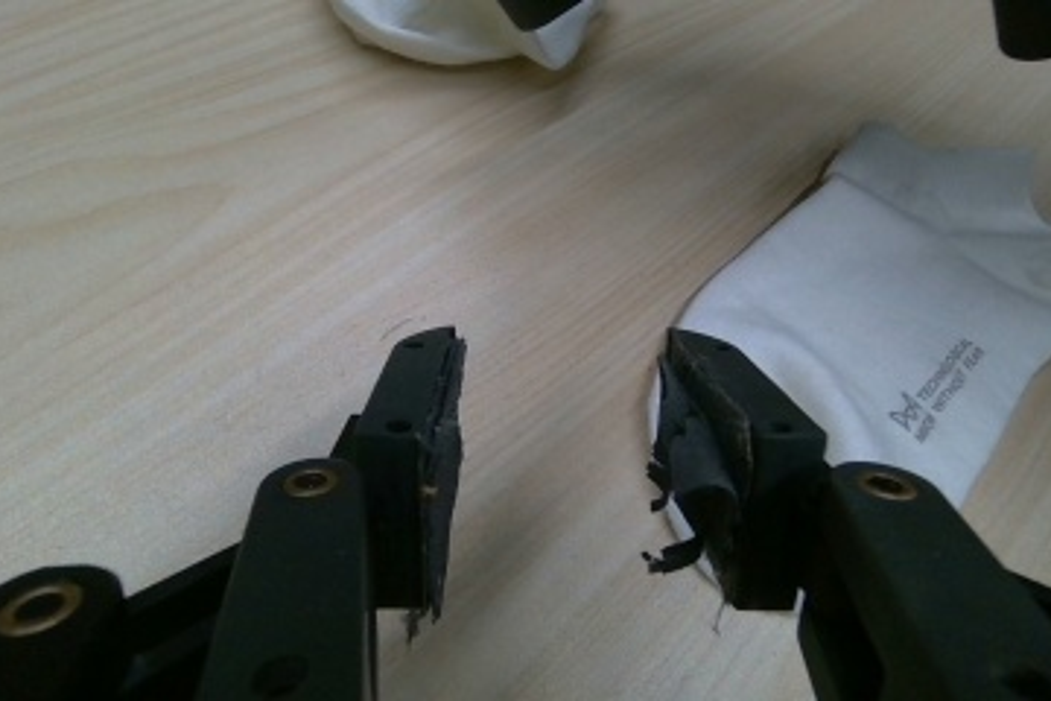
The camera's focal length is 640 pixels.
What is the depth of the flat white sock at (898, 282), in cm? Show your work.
Physical span ≈ 8.0 cm
Edges: (807, 201), (1021, 390)
Span in the image = sqrt((1021 - 807)^2 + (390 - 201)^2) = 286 px
Distance from the camera = focal length * physical span / span in the image = 640 * 8.0 / 286 = 17.9 cm
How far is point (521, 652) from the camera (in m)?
0.12
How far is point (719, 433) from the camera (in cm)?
8.3
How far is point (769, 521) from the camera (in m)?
0.07
